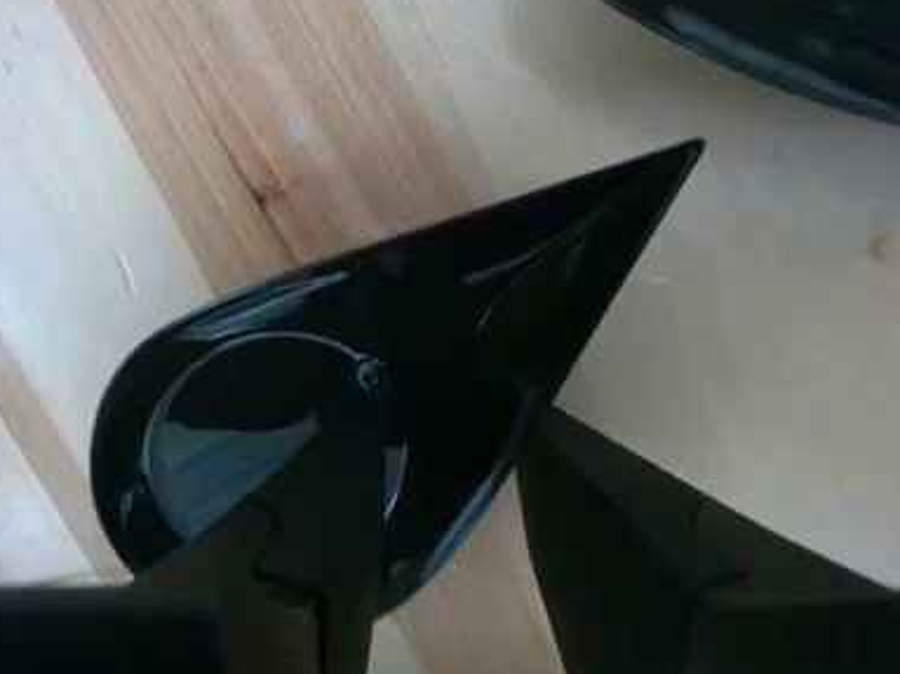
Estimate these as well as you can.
Figure out the distance from the fingertips to the teardrop plate at (332,414). A rough figure will do. Spell it out.
twenty millimetres

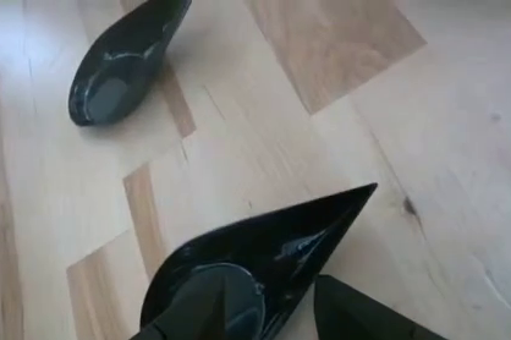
Figure out the distance from the fingertips to the teardrop plate at (257,275). A rough figure will do. Spell it out.
twenty millimetres

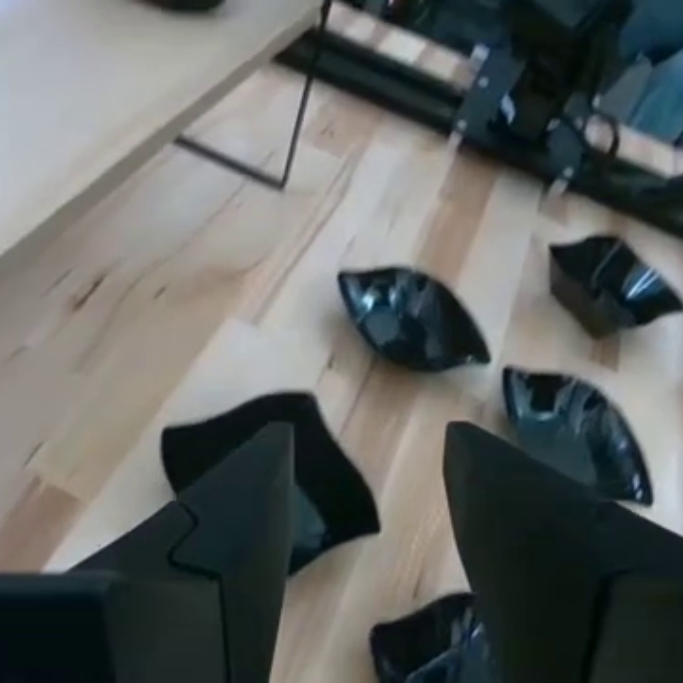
Figure out the distance from the fingertips to the squarish plate at (329,498). A rough figure will do. Spell it out.
two hundred fourteen millimetres

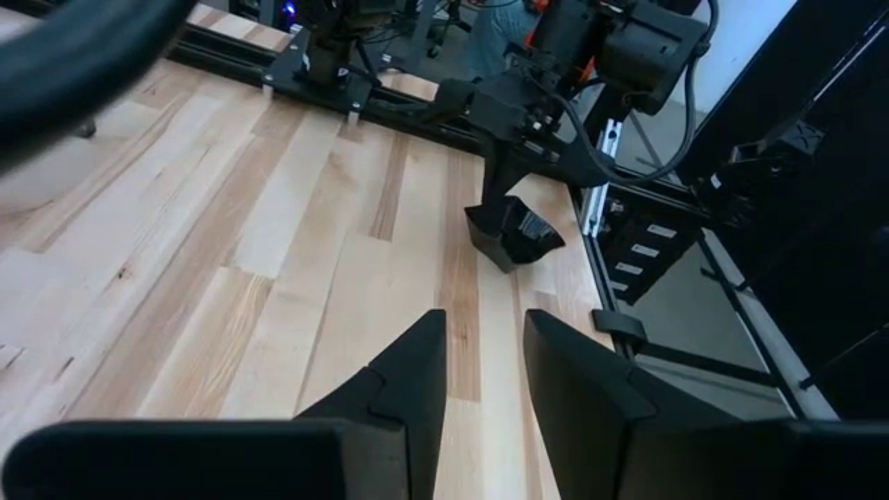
Figure out the distance from the fingertips to the plate at (511,236). A rough figure will do. Spell it out.
three hundred fifty-eight millimetres

